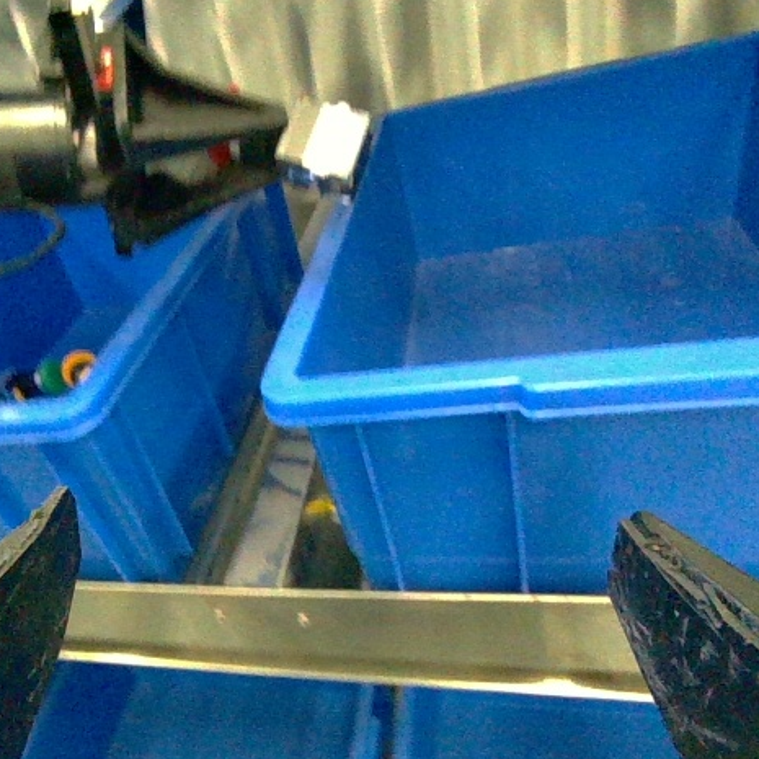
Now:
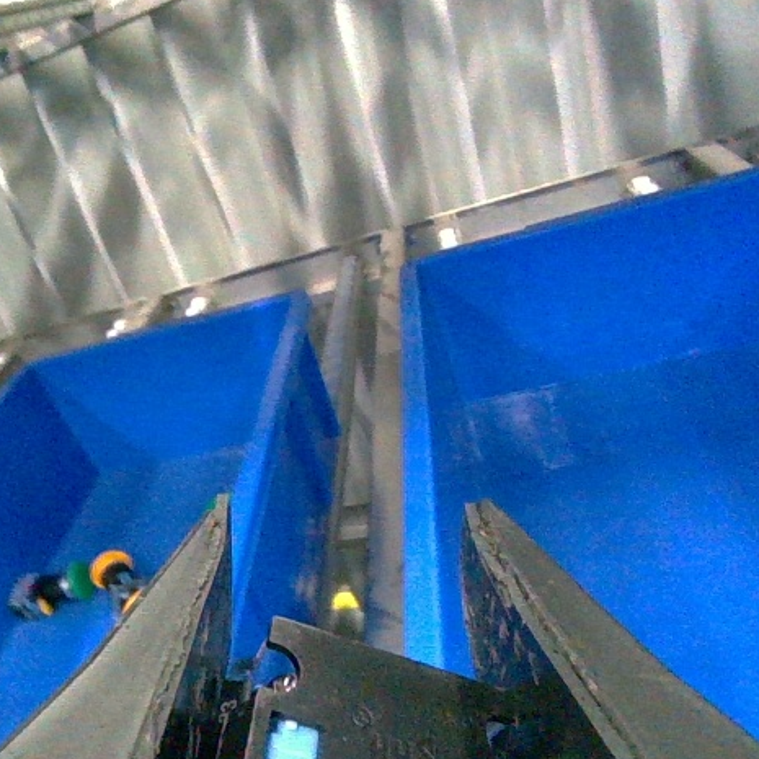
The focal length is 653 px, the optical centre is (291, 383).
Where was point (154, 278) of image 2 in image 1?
hidden
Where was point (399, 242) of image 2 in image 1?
hidden
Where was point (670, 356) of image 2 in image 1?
[616, 227]
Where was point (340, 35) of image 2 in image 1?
out of view
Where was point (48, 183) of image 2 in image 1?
hidden
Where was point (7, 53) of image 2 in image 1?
out of view
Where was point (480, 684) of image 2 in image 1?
on the gripper
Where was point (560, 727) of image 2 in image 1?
on the gripper
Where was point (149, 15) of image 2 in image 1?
out of view
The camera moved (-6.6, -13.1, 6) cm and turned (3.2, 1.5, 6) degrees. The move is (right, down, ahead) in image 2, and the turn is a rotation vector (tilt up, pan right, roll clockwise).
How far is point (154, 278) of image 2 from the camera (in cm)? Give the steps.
Match in image 1: hidden, so can't triangulate
Depth by eye ≈ 131.8 cm
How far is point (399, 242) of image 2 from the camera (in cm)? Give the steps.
Match in image 1: hidden, so can't triangulate
Depth by eye ≈ 109.6 cm
